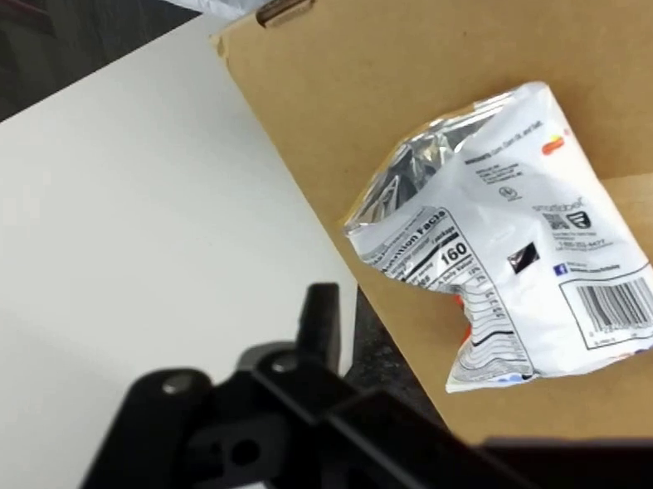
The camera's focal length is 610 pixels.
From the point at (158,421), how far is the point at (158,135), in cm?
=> 83 centimeters.
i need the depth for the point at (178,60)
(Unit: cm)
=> 103 centimeters.
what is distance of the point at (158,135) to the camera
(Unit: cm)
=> 88 centimeters.
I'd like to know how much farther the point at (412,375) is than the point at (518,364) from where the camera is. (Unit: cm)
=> 27 centimeters.
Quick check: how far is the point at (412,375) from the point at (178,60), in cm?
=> 71 centimeters.
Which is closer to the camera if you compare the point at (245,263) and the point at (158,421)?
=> The point at (158,421).
